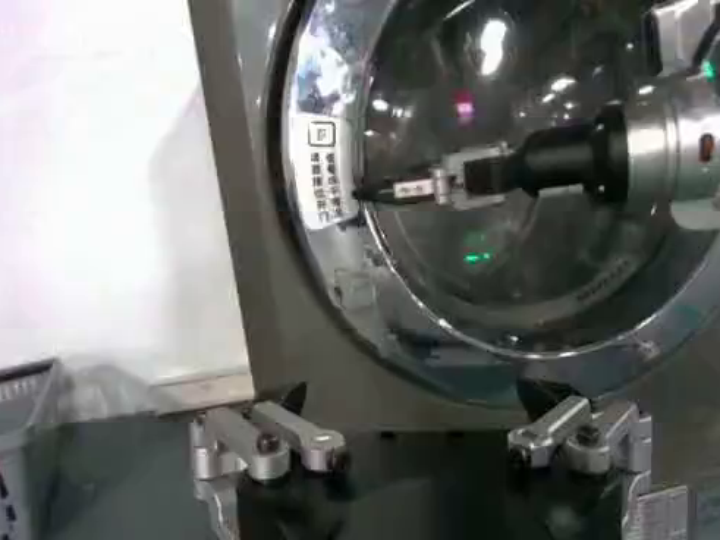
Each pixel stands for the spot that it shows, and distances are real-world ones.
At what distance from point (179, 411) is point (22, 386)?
1.207 ft

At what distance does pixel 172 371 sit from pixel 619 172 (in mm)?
1319

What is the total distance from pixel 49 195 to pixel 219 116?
999mm

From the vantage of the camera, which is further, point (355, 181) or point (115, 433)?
point (115, 433)

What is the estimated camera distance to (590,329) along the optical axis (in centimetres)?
55.1

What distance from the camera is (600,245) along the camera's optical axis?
1.921 ft

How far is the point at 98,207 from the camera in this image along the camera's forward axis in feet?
4.195

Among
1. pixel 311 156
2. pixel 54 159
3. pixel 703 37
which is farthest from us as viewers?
pixel 54 159

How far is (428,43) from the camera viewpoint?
0.533 m

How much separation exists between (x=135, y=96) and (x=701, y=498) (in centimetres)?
140.5

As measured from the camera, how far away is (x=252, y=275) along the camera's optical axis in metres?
0.521

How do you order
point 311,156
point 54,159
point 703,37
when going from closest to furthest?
1. point 703,37
2. point 311,156
3. point 54,159

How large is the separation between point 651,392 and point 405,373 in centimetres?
32.5

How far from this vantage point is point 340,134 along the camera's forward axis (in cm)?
48.0

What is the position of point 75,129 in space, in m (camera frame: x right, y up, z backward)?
(-0.698, 0.345, -1.242)

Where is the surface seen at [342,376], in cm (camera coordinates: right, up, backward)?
(-1.9, -11.8, -53.8)

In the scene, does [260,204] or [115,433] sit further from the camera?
[115,433]

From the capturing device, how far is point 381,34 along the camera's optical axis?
0.473 meters

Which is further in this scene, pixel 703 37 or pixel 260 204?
pixel 260 204

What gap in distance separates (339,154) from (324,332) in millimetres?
188

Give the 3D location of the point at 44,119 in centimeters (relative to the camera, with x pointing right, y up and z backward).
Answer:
(-76.4, 36.5, -123.2)

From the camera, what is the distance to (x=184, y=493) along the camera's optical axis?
973mm

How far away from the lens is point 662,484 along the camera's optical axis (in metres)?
0.600
